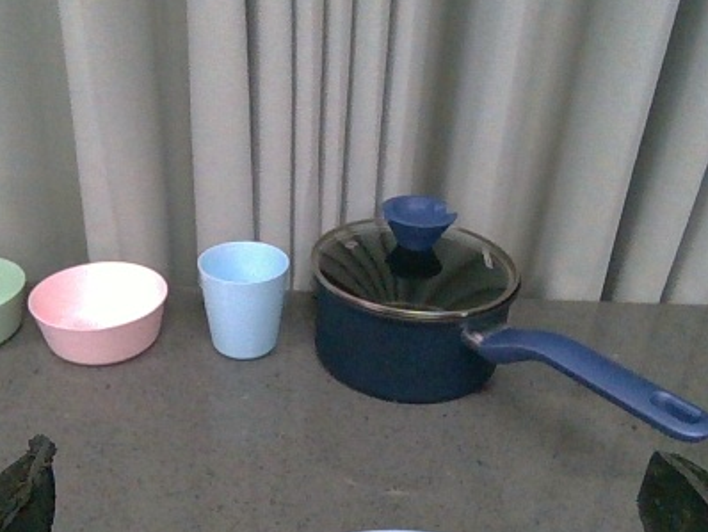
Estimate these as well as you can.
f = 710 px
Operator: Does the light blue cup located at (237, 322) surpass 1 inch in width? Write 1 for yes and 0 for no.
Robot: 1
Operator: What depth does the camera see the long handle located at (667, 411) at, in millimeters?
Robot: 409 millimeters.
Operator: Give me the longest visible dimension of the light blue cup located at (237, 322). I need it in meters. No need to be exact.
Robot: 0.10 meters.
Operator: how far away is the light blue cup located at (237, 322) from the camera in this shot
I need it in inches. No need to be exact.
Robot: 23 inches.
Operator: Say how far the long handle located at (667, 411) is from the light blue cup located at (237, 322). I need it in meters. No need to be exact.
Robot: 0.31 meters.
